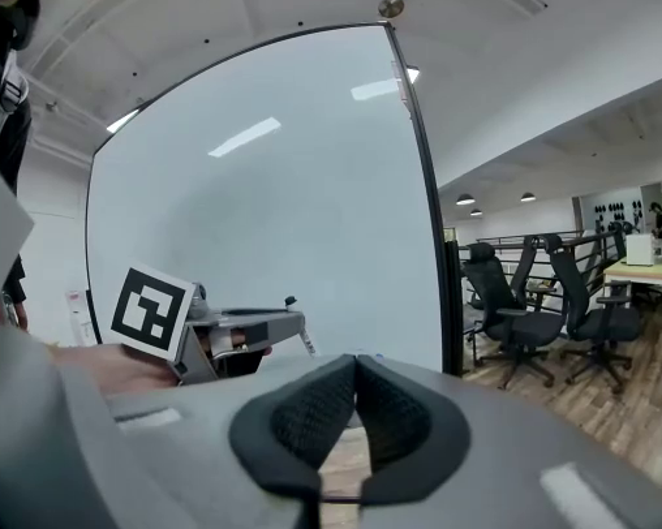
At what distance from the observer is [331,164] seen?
33.2 cm

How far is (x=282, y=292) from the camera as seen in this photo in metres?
0.365

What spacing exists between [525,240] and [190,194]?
8.786 ft

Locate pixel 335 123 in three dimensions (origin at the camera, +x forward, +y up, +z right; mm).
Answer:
(324, 268, 2)

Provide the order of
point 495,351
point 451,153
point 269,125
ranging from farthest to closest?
1. point 451,153
2. point 495,351
3. point 269,125

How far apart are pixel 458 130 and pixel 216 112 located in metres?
3.155

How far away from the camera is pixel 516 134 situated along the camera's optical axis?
136.0 centimetres

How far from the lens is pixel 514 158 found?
5.763 feet

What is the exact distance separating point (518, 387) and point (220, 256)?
1.941 meters

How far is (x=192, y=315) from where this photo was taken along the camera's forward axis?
167mm

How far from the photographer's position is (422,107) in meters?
2.082

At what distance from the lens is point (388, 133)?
0.310 metres

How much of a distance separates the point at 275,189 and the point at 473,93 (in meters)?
3.092

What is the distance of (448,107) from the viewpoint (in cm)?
200.5

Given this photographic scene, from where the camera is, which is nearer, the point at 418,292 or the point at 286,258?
the point at 418,292

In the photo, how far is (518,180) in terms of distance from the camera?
8.594 feet

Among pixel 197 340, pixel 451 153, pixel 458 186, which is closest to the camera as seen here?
pixel 197 340

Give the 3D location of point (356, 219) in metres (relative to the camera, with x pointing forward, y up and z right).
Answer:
(0.333, 0.078, 0.043)

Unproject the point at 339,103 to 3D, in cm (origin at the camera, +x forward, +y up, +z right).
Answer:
(32.0, 31.5, 0.8)

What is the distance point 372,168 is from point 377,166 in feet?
0.035

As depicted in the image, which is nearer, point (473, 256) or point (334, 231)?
point (334, 231)

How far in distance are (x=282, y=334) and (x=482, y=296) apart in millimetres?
1781
